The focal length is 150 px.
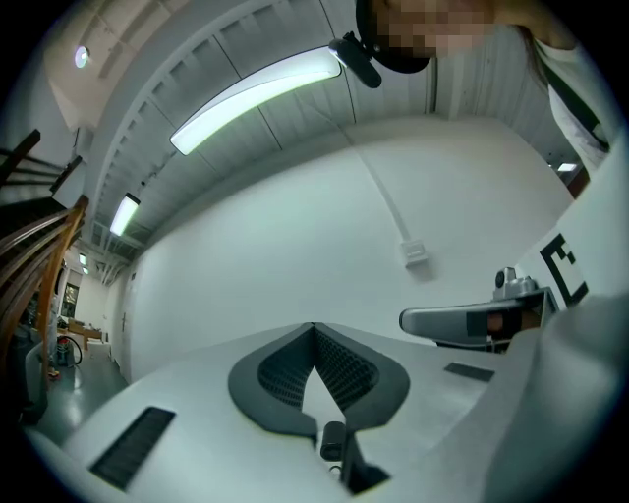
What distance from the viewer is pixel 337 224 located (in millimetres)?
682

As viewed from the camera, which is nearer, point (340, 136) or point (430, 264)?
point (430, 264)

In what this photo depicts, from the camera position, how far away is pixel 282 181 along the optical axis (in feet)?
3.185

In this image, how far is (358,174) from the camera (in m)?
0.783

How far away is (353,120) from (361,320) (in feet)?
4.939

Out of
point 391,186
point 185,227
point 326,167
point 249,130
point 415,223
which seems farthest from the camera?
point 185,227

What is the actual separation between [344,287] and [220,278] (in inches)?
27.73

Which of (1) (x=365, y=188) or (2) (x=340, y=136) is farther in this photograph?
(2) (x=340, y=136)

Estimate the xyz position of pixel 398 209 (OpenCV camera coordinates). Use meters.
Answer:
(0.383, -0.190, 0.616)

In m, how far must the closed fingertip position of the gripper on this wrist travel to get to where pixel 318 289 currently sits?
0.482

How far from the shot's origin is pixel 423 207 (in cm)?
58.1

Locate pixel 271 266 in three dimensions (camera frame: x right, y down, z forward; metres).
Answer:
(-0.209, 0.076, 0.699)

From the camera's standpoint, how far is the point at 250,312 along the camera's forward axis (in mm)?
630

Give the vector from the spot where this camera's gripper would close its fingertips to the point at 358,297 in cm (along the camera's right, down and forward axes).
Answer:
(15.1, 11.7, 41.2)

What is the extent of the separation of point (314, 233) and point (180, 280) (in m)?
1.129

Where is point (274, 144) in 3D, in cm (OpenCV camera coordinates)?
(-36.7, -97.0, 115.8)

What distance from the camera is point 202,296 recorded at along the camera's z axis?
2.536ft

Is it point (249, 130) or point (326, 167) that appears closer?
point (326, 167)

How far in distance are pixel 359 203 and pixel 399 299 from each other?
467 millimetres

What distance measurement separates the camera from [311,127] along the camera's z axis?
3.478 ft

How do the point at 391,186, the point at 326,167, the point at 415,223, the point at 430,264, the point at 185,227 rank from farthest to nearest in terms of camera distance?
the point at 185,227, the point at 326,167, the point at 391,186, the point at 415,223, the point at 430,264

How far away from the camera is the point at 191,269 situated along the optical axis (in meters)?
0.920

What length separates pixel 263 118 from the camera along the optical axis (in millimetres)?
934

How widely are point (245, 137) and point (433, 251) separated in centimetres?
156.5

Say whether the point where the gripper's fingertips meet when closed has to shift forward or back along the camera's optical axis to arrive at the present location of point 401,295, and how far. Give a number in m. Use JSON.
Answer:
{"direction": "forward", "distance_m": 0.366}

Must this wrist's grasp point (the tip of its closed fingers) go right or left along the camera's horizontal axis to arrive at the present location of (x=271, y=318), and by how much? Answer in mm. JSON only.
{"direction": "left", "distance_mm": 192}

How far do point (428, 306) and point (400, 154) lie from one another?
87.6 centimetres
